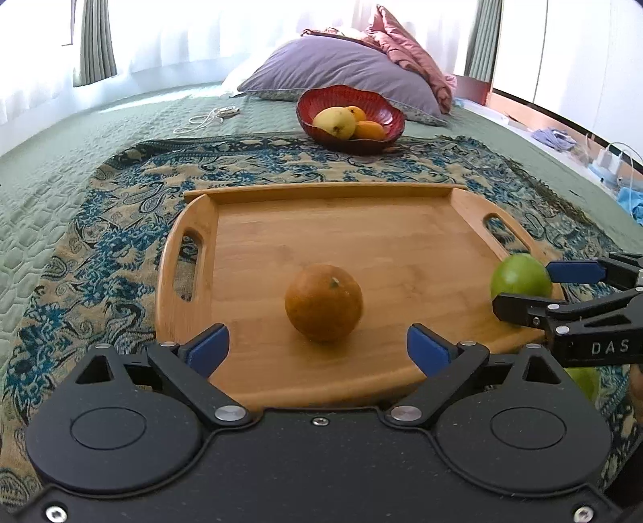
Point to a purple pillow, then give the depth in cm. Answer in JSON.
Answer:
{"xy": [346, 68], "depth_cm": 82.9}

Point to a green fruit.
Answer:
(585, 381)

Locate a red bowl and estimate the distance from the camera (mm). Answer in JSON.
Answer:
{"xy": [386, 116], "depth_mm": 574}

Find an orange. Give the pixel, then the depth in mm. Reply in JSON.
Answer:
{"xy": [323, 302], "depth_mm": 183}

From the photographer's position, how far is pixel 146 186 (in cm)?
37.7

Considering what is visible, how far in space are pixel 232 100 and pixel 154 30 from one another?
0.888m

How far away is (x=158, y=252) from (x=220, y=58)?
1.480m

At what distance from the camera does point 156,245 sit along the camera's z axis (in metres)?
0.274

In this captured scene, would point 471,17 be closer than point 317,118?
No

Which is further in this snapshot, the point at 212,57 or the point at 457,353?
the point at 212,57

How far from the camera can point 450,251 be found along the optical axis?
11.65 inches

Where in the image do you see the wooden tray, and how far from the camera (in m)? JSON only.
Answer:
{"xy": [322, 225], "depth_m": 0.313}

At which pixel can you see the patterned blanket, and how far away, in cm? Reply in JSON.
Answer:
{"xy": [120, 241], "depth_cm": 27.5}

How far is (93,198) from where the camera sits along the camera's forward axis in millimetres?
342

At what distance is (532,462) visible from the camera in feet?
0.117

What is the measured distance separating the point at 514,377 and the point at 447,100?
1129 mm

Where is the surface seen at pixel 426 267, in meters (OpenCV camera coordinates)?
(0.101, 0.013, 0.274)

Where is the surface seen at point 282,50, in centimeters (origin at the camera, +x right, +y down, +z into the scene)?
(-13.4, -71.6, 87.8)

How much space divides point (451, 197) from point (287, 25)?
142.2cm

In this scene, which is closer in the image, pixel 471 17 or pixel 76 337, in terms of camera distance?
pixel 76 337

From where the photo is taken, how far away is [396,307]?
0.235 metres

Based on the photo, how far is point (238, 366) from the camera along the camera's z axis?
0.184 meters

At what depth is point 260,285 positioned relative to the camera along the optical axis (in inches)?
9.52
